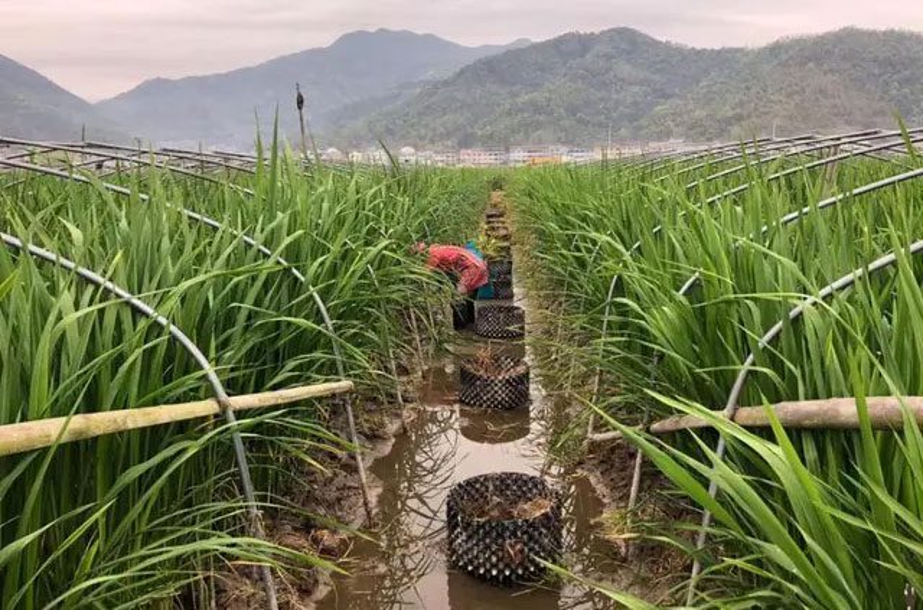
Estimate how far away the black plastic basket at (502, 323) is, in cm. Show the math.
Edge pixels: (474, 322), (524, 322)
Real size ~ 40.2 cm
Apparent size = 524 - 474 = 50 px
Focal length ~ 780 px
Distance from the camera = focal length * real size / apparent size = 780 * 40.2 / 50 = 627.1 cm
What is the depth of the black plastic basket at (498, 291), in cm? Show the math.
Edge pixels: (482, 290), (513, 290)
Real size ~ 30.9 cm
Apparent size = 513 - 482 = 31 px
Distance from the camera = focal length * real size / apparent size = 780 * 30.9 / 31 = 777.5 cm
